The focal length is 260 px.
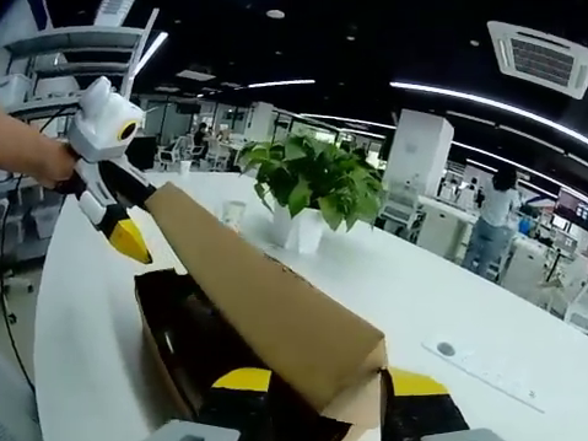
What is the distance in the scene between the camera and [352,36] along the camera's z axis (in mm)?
2829

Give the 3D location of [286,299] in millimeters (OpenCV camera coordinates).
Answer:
(-4, 35, 113)

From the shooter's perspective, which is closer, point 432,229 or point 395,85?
point 432,229

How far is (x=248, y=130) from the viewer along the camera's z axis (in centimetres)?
623.0

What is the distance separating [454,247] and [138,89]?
7.655 m

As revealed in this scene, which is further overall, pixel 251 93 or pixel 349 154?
pixel 251 93

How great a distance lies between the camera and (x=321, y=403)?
76mm

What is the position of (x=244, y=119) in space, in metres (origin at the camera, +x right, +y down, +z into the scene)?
(-1.338, -2.649, 6.392)

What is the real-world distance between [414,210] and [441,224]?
39.1 centimetres

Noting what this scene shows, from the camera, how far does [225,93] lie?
6.209 m

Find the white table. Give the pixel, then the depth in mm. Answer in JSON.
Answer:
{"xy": [416, 289], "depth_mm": 600}

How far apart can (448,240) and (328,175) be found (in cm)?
272.0

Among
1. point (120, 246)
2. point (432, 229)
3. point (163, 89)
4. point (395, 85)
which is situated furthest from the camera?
point (163, 89)

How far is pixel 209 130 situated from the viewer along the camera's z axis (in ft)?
19.763

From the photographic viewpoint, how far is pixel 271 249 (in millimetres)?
673

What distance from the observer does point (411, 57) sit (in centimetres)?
281.6

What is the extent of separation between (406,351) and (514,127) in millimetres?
5507

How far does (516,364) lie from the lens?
32.1 centimetres
